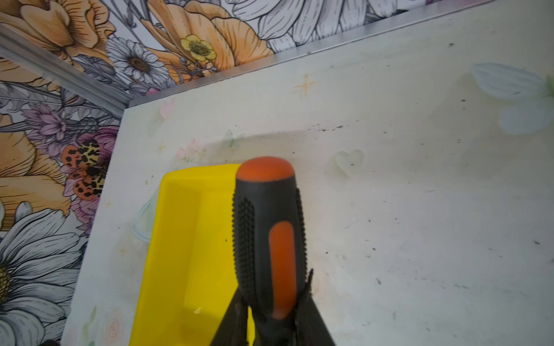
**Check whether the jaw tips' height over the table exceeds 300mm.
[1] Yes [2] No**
2

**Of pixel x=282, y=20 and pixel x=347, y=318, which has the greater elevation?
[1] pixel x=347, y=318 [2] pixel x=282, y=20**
2

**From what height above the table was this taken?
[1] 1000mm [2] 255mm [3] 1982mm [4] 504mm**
2

